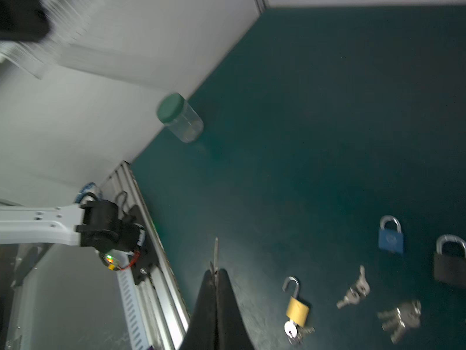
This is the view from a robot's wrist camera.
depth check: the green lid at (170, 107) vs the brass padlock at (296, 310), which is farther The green lid is the more distant one.
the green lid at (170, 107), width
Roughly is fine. Just about 3in.
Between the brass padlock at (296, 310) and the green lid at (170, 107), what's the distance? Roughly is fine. Looks like 18in.
